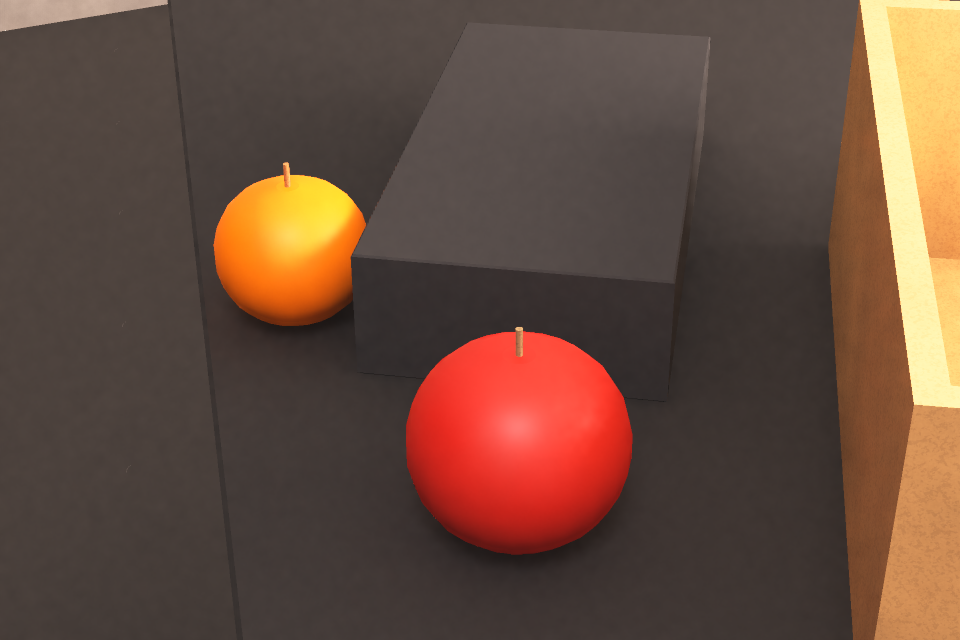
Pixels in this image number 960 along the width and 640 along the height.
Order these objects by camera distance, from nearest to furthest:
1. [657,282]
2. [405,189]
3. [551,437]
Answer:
[551,437]
[657,282]
[405,189]

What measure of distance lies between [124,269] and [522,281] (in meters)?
1.814

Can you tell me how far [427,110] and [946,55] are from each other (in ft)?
0.750

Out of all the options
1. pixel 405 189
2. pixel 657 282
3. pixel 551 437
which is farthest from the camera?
pixel 405 189

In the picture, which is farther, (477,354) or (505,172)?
(505,172)

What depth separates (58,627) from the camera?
66.54 inches

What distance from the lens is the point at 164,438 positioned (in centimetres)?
197.7

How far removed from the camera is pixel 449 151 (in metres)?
0.687

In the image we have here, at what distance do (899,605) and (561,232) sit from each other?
0.228 meters

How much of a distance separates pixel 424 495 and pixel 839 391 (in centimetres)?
18.7

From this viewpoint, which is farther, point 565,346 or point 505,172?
point 505,172

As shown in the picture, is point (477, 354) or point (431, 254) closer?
point (477, 354)

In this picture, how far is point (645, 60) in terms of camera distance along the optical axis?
771mm

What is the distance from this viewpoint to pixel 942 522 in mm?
431

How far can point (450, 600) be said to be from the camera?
52.6cm

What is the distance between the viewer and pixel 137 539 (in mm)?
1812

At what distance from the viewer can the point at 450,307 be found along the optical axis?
61.6 cm

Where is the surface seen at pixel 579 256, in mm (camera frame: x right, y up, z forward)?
(38, 24, 609)

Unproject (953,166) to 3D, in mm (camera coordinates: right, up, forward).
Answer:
(206, 67, 686)

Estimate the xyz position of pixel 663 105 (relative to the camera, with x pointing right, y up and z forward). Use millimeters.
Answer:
(84, 99, 726)

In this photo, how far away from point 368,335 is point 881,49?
23.0cm

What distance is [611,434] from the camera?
0.517m

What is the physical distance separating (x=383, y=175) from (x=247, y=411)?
8.17 inches
